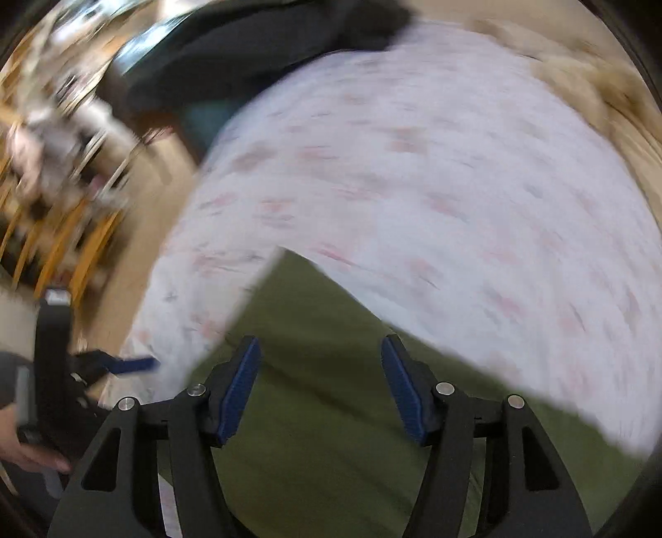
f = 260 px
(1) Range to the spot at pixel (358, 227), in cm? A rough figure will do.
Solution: Depth: 27 centimeters.
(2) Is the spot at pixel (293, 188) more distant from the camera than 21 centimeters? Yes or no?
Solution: Yes.
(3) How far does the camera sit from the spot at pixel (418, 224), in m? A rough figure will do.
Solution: 0.25 meters, roughly.
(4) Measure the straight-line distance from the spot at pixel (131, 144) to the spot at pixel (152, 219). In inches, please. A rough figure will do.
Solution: My estimate is 46 inches.
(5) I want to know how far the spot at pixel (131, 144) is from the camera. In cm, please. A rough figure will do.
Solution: Estimated at 152 centimeters.
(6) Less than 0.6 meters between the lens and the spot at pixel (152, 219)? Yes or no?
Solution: No.
